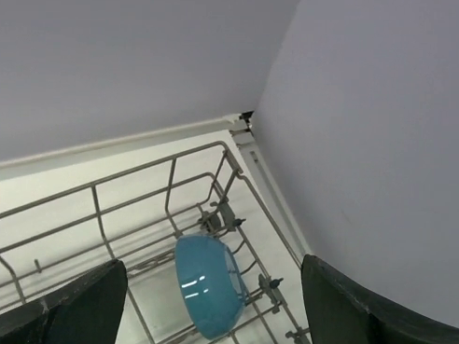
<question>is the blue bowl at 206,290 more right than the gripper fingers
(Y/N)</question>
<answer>N</answer>
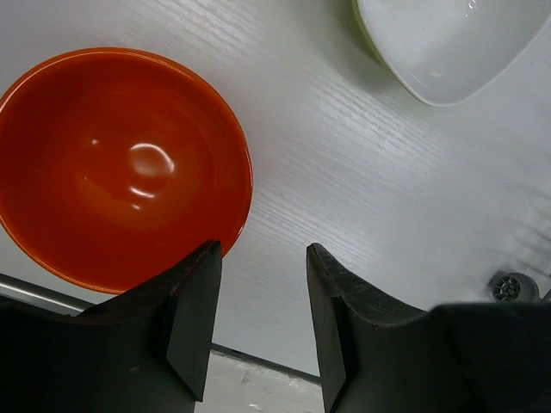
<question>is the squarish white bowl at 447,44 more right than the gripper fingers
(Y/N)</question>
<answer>Y</answer>
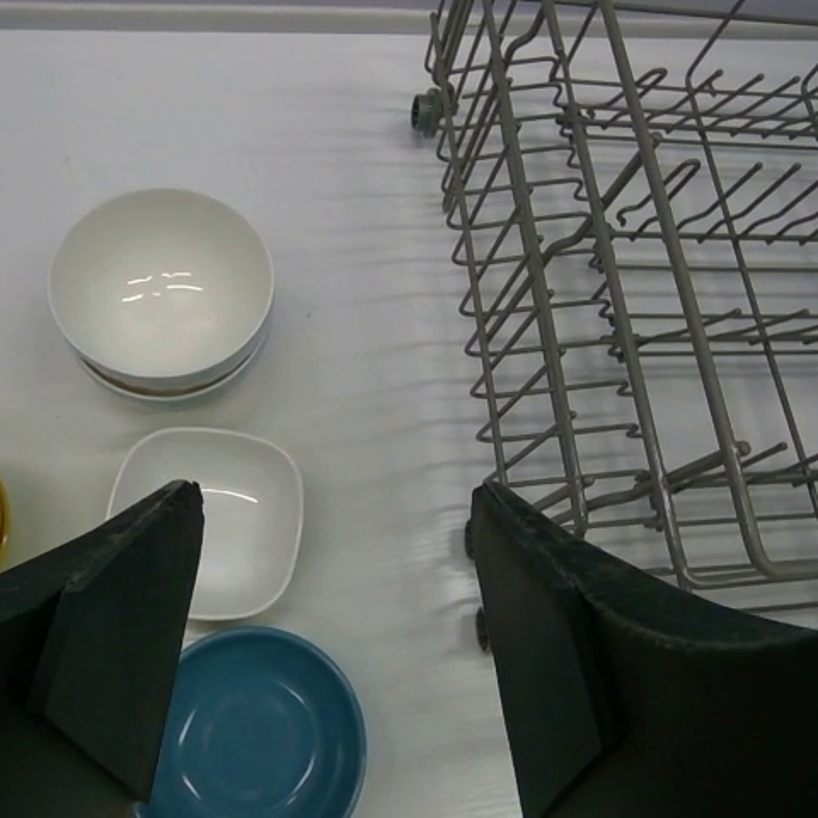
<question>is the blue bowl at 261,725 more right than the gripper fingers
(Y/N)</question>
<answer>N</answer>
